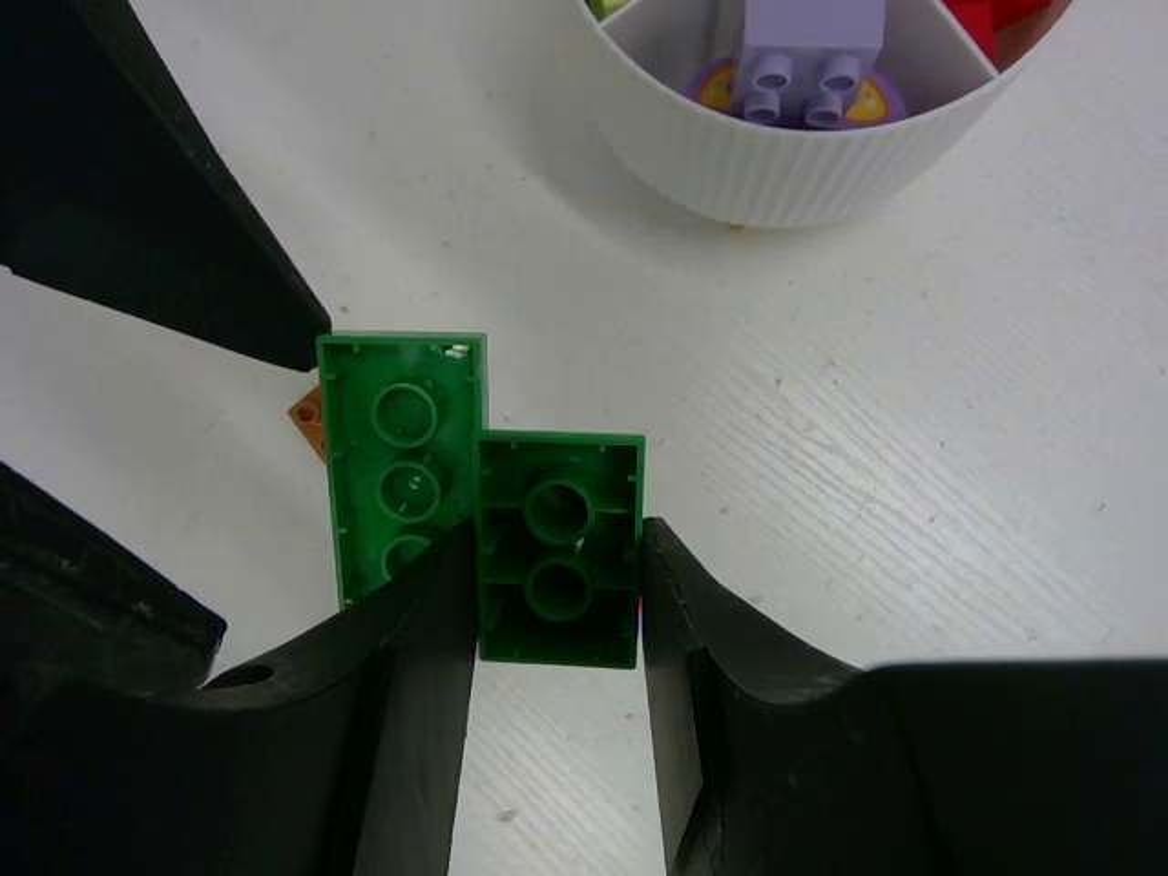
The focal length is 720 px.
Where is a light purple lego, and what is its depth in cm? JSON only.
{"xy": [813, 28], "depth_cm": 16.4}
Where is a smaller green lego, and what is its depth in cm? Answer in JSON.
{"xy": [557, 499], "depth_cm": 13.7}
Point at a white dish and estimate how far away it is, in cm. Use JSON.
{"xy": [802, 166], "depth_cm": 19.9}
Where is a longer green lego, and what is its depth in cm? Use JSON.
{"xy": [398, 457], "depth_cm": 14.5}
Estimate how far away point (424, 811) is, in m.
0.092
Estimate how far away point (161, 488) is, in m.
0.292
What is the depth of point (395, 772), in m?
0.079
